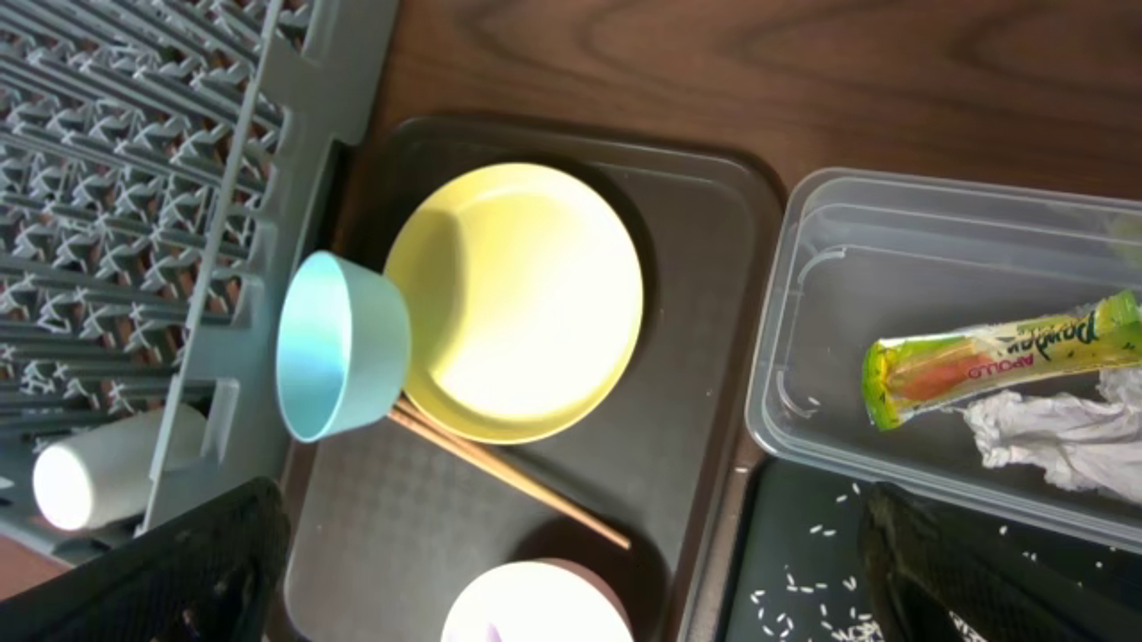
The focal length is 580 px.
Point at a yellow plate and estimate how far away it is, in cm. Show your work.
Position in the image: (513, 259)
Opposite edges: (495, 167), (540, 438)
Size in pixels = sqrt((540 - 495)^2 + (438 - 167)^2) = 275 px
True size: about 18.5 cm
Distance = focal length * true size / size in pixels = 580 * 18.5 / 275 = 39.0 cm
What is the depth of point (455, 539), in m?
0.397
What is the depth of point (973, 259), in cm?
32.9
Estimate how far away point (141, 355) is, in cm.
48.3
